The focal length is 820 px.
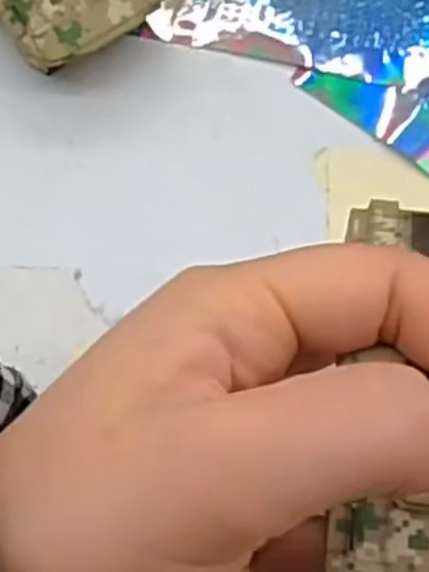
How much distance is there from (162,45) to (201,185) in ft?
0.161

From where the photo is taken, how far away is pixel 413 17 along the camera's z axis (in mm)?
282

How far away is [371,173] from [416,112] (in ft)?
0.083

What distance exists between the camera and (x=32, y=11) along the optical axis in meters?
0.253

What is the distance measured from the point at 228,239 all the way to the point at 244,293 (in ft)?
0.320

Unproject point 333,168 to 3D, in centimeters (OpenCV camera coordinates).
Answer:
(3.6, -3.5, 26.1)

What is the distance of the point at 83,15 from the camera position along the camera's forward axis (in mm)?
255

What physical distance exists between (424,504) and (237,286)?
5.3cm

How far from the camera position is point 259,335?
0.515 ft

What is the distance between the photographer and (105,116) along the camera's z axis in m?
0.266

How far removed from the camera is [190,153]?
26.3 cm

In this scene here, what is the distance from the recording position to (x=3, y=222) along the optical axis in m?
0.251

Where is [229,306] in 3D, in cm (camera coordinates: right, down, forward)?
(0.3, 0.4, 15.4)

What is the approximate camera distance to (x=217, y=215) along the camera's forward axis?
0.840ft

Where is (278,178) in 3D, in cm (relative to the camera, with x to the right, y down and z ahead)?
(1.9, -3.2, 26.1)

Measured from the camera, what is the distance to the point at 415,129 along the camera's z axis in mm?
264
